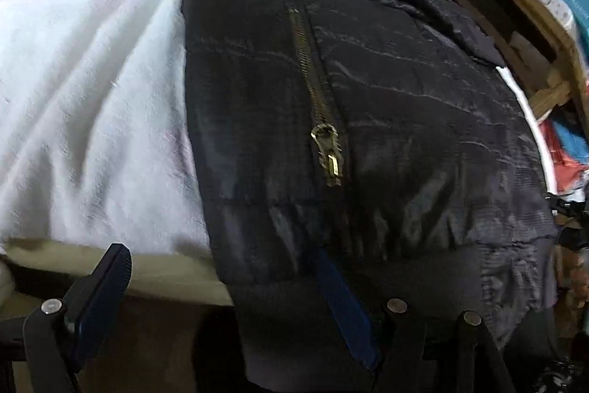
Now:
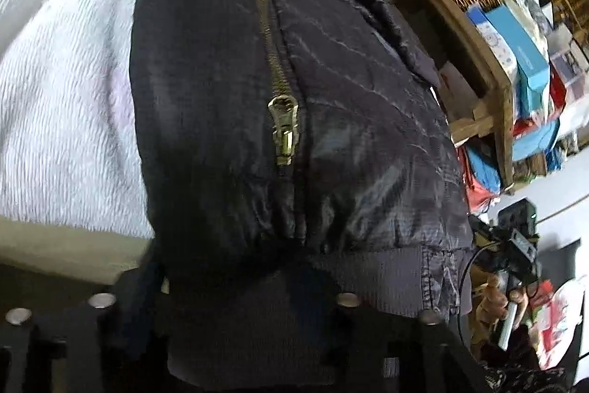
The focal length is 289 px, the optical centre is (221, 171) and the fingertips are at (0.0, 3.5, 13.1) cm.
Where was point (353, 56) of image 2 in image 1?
[398, 64]
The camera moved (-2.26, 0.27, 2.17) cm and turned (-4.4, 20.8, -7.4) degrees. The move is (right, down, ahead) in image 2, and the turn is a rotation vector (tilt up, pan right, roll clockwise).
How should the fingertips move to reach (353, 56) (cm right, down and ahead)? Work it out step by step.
Same point in image 1: (398, 64)
Lens distortion: too large to triangulate
Depth ≈ 17.5 cm
Right of the camera ≈ 9.2 cm
Down from the camera ≈ -8.0 cm
From the fingertips = (right, down, depth) - fingertips = (9.2, -8.0, 17.5) - (0.0, 3.5, 13.1) = (9.2, -11.5, 4.4) cm
Would closing now pinch that exact spot? no
